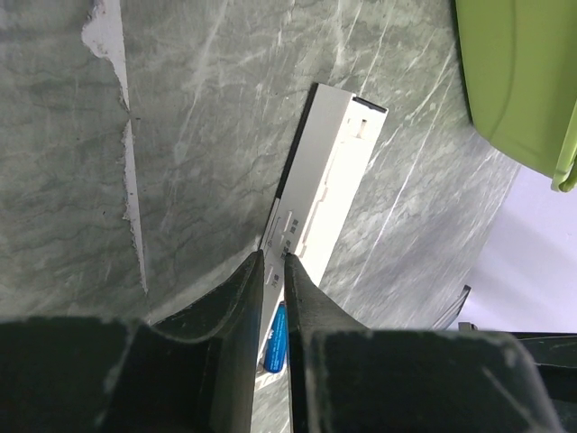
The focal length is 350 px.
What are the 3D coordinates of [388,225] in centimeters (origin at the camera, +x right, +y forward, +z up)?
(7.6, 26.6, -0.5)

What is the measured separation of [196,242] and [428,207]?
0.241 m

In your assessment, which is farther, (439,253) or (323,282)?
(439,253)

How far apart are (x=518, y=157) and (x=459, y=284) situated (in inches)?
16.04

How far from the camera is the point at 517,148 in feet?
0.834

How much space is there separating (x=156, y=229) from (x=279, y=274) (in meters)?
0.057

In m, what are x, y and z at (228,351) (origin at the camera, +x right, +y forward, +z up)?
(-0.012, 0.071, -0.027)

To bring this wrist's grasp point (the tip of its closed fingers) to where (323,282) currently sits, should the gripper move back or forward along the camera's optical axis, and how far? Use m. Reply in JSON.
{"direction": "forward", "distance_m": 0.082}

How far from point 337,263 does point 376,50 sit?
130 millimetres

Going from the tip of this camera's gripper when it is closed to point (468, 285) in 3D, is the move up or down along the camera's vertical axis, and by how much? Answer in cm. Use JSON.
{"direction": "down", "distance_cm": 11.8}

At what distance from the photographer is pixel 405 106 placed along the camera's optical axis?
0.675 ft

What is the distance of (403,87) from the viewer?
0.638 ft

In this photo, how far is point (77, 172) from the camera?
0.096 meters

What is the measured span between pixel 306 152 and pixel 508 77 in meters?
0.137

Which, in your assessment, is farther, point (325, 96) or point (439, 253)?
point (439, 253)

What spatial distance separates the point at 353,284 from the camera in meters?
0.269

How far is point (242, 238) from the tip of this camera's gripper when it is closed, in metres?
0.017

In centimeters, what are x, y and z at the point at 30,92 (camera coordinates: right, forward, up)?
(-6.0, 8.1, 2.9)

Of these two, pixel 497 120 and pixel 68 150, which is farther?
pixel 497 120

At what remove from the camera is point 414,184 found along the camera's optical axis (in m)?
0.267

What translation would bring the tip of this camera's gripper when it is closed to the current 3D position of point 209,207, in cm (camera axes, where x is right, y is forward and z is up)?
(-2.4, -1.5, 2.2)

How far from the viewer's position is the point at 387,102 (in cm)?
19.0

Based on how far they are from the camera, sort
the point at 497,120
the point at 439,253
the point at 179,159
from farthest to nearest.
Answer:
the point at 439,253, the point at 497,120, the point at 179,159

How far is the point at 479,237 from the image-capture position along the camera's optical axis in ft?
1.811

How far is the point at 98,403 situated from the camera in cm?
3.0

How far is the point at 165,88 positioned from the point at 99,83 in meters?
0.018

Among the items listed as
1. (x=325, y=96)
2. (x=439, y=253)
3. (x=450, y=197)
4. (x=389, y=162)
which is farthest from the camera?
(x=439, y=253)
